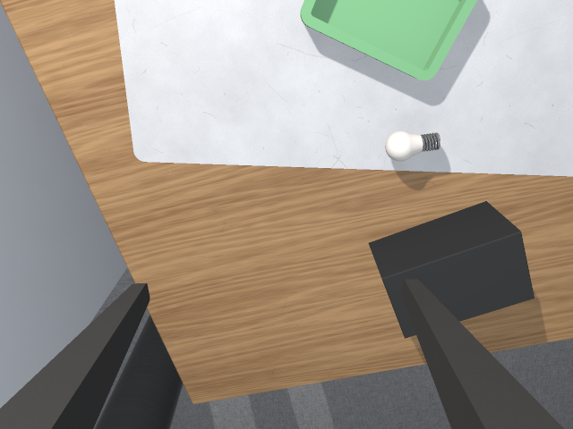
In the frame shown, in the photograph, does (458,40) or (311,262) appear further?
(311,262)

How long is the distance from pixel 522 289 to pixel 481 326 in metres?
0.107

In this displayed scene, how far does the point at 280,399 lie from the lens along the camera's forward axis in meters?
1.486

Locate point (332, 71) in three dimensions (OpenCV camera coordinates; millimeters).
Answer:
(35, -110, 308)

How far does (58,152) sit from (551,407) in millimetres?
1795

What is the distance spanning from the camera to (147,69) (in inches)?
12.13

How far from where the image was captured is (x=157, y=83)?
1.026 ft

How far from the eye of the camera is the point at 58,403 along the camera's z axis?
0.087m

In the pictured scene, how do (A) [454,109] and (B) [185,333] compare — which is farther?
(B) [185,333]

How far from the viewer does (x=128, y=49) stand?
0.302 metres

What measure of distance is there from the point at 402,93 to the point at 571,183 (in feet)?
0.563

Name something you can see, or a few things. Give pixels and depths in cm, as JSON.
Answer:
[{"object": "bulb", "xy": [410, 144], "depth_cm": 31.0}, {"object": "tray", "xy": [393, 29], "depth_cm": 29.4}, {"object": "box", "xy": [457, 263], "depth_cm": 31.1}]

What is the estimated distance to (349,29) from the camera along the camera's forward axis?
0.963 feet

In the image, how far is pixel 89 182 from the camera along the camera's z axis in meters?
0.347

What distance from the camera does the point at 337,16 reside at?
0.290 m

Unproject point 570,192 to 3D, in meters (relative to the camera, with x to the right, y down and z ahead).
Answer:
(0.246, -0.019, 0.350)

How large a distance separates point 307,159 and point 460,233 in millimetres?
138

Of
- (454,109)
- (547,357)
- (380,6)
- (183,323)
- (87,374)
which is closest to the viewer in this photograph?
(87,374)
